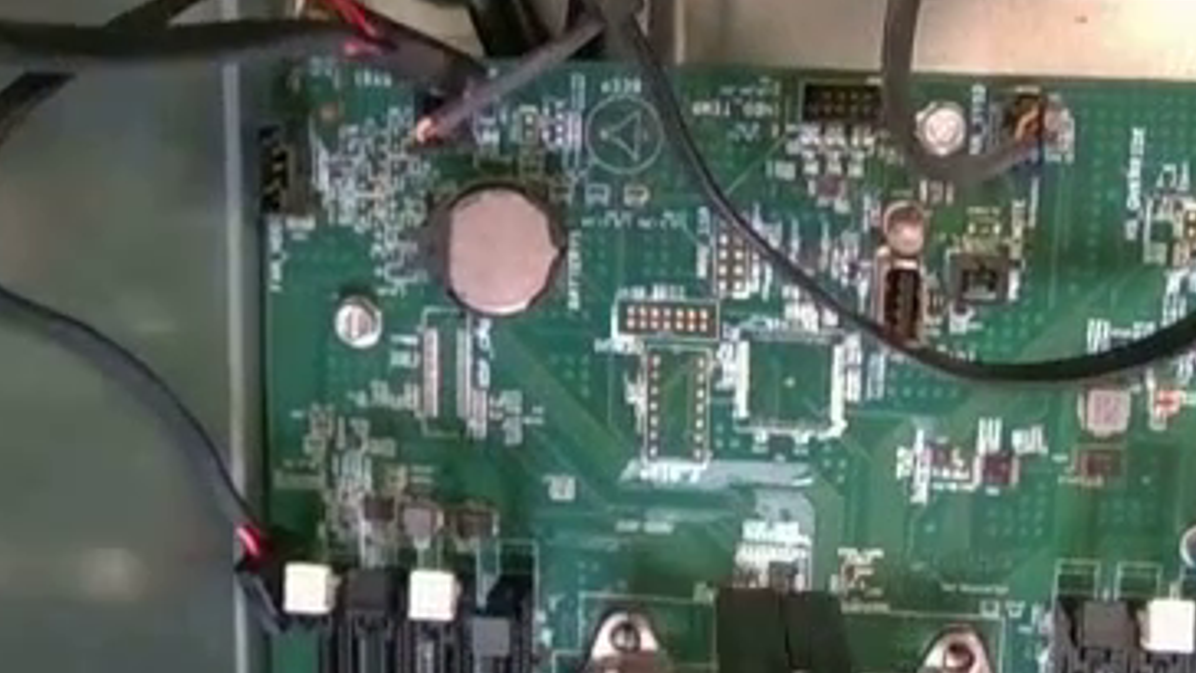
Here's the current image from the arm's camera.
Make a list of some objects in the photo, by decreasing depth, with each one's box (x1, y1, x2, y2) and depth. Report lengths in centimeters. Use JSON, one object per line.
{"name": "silver coin cell battery", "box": [424, 181, 565, 318], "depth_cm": 21.1}
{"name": "black cable", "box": [414, 16, 608, 144], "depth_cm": 18.3}

